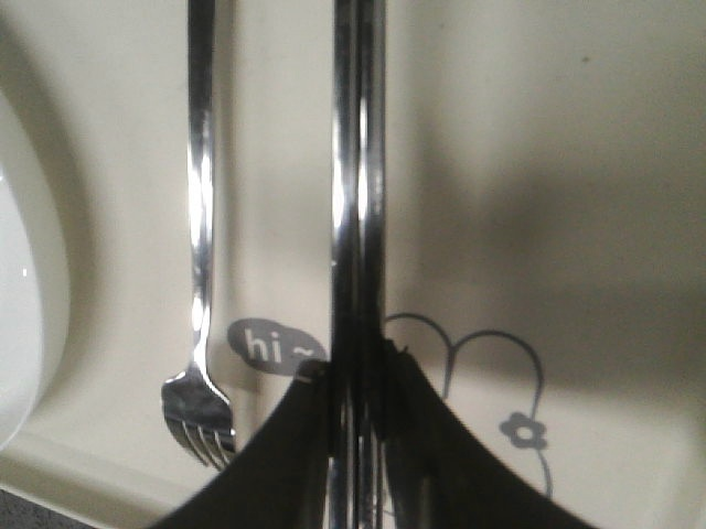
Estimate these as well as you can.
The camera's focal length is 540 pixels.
- depth of point (147, 314)
[A] 376 millimeters
[B] 1807 millimeters
[C] 172 millimeters
[D] 824 millimeters
- [C]
- Tell me if point (563, 353) is beyond 50 millimeters from the camera.
[A] No
[B] Yes
- [B]
- Where along the depth axis is point (217, 203), counting from the camera?
[A] 84 millimeters
[B] 151 millimeters
[C] 46 millimeters
- [B]
